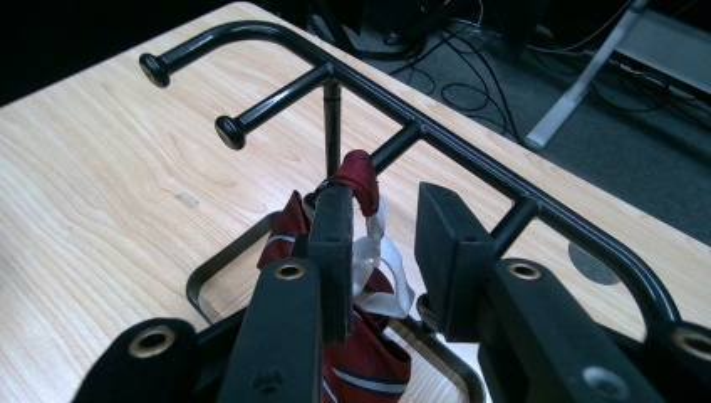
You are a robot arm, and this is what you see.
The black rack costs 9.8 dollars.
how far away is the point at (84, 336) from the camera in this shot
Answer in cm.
approximately 25.5cm
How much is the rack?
The rack costs 9.8 dollars.
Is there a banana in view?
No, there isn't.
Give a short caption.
Robot gripper near red fabric on a black rack
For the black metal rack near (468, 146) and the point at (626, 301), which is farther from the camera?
the point at (626, 301)
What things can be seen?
Black rack, dark red striped fabric, white strap, gripper jaws, wooden table, cables
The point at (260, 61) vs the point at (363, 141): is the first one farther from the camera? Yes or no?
yes
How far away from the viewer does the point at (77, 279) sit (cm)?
approximately 27.8cm
